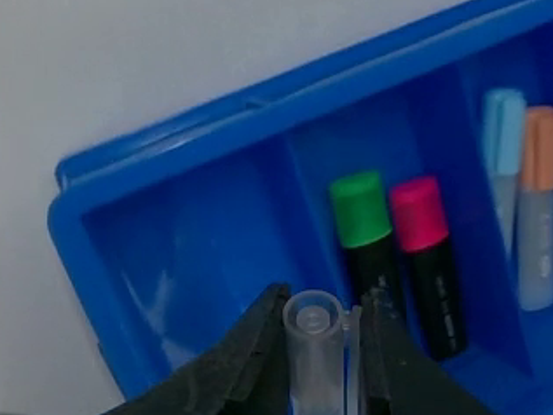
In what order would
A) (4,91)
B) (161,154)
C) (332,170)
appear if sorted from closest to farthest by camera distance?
(161,154) < (4,91) < (332,170)

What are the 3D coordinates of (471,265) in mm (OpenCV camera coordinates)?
(102, 30, 347)

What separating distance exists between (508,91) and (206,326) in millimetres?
194

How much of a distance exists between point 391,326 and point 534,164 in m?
0.274

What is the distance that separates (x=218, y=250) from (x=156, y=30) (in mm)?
104

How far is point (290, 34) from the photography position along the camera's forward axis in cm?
32.3

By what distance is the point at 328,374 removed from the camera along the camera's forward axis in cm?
13.2

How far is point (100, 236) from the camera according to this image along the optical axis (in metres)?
0.311

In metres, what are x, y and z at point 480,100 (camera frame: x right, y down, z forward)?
(0.109, -0.057, 0.356)

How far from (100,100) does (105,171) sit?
0.084m

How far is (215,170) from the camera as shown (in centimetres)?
32.3

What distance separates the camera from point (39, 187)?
30.5cm

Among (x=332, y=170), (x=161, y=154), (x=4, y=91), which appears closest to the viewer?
(x=161, y=154)

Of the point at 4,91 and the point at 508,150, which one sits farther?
the point at 508,150

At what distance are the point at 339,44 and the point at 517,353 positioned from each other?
7.17 inches

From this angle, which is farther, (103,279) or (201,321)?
(201,321)

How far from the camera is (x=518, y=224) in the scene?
374 mm

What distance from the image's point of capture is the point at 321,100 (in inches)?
9.68

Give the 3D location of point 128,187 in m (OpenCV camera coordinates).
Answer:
(-0.048, -0.007, 0.232)

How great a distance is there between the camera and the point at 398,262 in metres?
0.358

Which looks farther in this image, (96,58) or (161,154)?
(96,58)

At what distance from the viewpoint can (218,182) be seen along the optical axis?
1.065ft

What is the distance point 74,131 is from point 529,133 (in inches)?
8.91
